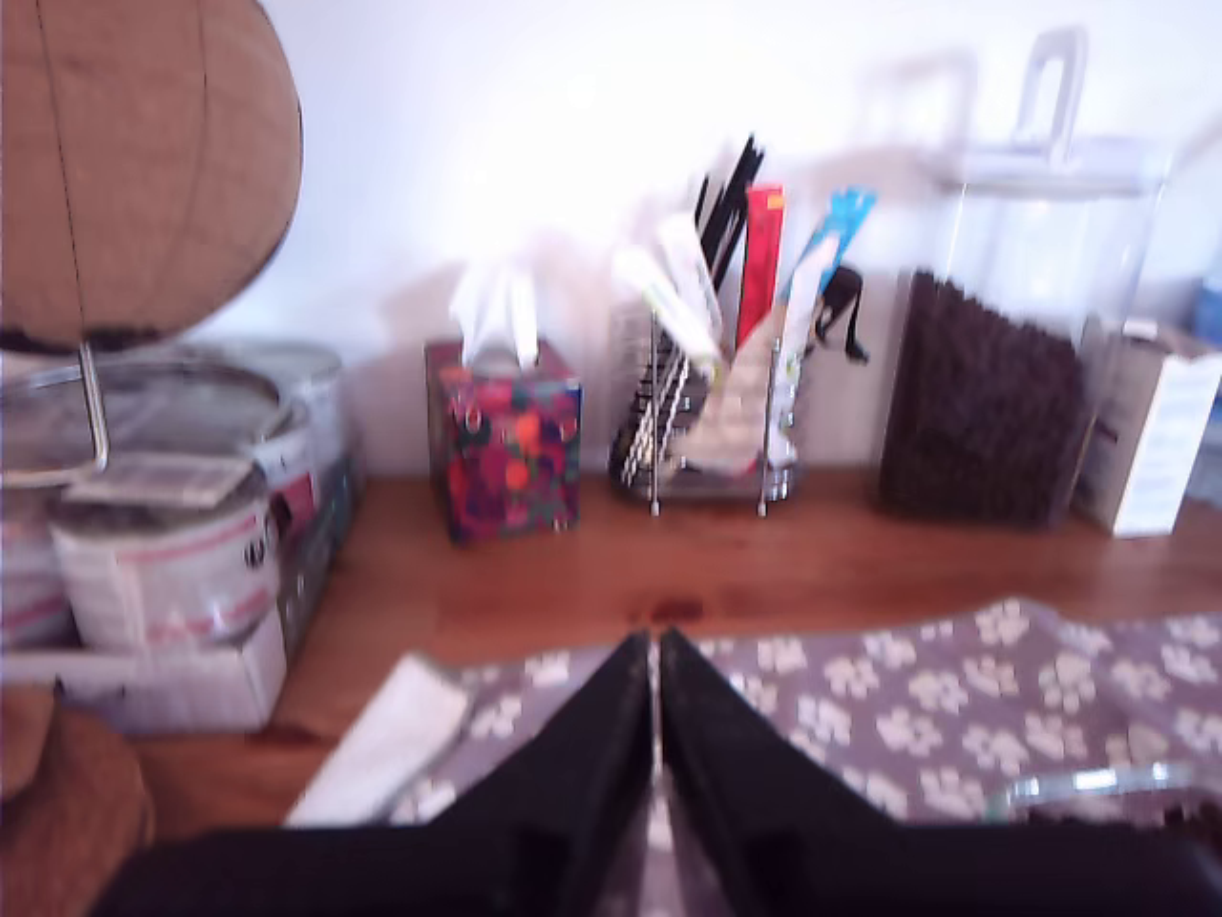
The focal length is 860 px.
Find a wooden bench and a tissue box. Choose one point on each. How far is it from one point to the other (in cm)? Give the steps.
Wooden bench: at (764, 562), depth: about 61.9 cm
Tissue box: at (506, 449), depth: about 60.6 cm
Offset in the image plane: about 20.0 cm
Depth offset = 61.9 - 60.6 = 1.3 cm
Straight-line distance = sqrt(offset in the image plane^2 + depth offset^2) = sqrt(20.0^2 + 1.3^2) = 20.0 cm
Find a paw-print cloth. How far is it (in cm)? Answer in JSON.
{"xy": [993, 669], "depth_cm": 51.1}
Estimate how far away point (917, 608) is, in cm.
57.1
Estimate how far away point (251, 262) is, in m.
0.47
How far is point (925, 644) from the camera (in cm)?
53.0
